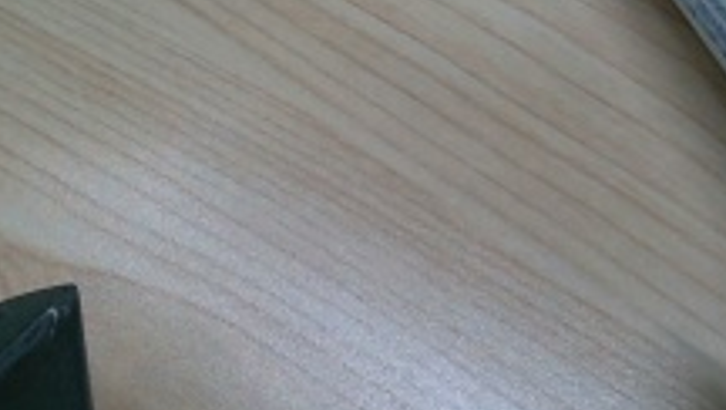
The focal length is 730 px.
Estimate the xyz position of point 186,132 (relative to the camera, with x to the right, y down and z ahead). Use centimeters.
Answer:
(-3.0, -1.2, 12.5)

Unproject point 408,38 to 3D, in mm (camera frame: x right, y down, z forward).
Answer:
(8, -30, 136)

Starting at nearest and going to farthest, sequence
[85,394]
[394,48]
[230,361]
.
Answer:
[85,394]
[230,361]
[394,48]

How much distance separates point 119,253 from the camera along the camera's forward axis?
112mm

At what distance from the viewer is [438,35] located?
0.137 metres

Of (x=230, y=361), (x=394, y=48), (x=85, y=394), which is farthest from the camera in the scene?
(x=394, y=48)

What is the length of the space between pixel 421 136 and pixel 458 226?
1.8 cm

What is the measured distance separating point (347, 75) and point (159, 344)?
0.188 ft

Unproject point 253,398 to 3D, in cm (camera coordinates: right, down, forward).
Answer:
(-1.5, 2.7, 10.0)

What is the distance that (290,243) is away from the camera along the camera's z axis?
0.113 m

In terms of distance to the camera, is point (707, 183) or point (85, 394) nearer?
point (85, 394)

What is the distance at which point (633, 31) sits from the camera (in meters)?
0.138

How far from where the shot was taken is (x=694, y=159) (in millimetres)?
122

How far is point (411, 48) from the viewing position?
13.5 cm

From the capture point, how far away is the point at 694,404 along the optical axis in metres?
0.099

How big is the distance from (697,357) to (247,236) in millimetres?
69

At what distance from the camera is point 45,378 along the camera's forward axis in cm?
7.2

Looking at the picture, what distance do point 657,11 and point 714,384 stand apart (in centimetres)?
7.3

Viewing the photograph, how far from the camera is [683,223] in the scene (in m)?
0.115

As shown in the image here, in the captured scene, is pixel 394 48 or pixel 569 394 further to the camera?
pixel 394 48

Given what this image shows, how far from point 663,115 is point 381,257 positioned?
0.056 meters

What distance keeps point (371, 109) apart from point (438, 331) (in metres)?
0.042
